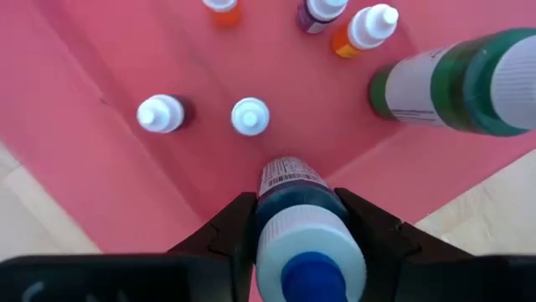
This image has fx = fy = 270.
> With x set to the larger green bottle seen at 461,87's center column, would img[:, x:] contain the white cap seen at 161,110's center?
No.
> If the camera moved only as far as the orange bottle seen at 220,13 is away, would it still fall short of the larger green bottle seen at 461,87?
No.
> If a laser pointer held at the orange bottle seen at 220,13 put its dot on the larger green bottle seen at 461,87, in which direction across the image was it shining, right or left?
Right.
> Compared with the left side of the image, does the right side show more or less of the white cap seen at 161,110?
Less.
